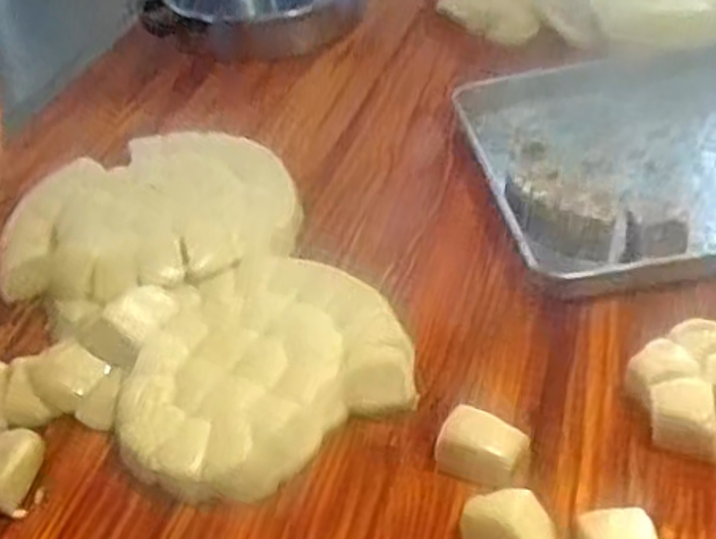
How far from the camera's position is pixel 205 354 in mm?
839

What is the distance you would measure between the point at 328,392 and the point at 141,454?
165 millimetres

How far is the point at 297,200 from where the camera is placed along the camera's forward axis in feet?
3.450

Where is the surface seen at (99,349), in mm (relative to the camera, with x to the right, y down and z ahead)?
(-238, 74, 831)

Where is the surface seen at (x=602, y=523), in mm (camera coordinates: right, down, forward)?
(182, 190, 673)

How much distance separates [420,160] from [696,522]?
0.539m

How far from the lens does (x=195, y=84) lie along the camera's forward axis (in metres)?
1.329

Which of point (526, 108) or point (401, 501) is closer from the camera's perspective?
point (401, 501)

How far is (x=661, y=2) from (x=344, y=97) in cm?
53.5

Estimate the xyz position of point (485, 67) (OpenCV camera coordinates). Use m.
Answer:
(0.204, -0.323, 1.451)

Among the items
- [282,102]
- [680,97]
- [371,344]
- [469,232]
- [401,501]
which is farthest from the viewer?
[282,102]

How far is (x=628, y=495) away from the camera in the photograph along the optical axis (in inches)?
28.10

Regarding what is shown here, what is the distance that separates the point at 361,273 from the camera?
971 millimetres

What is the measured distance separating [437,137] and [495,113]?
0.261ft

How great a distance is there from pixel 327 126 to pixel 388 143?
0.174 metres

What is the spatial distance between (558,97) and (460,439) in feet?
1.829

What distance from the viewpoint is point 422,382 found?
0.807m

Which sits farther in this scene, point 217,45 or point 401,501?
point 217,45

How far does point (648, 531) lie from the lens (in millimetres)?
652

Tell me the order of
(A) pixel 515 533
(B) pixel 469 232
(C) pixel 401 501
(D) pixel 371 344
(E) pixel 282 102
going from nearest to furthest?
(A) pixel 515 533 < (C) pixel 401 501 < (D) pixel 371 344 < (B) pixel 469 232 < (E) pixel 282 102

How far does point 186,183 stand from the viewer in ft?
3.446

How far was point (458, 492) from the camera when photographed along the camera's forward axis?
2.389 feet

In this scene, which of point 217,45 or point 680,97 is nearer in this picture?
point 680,97
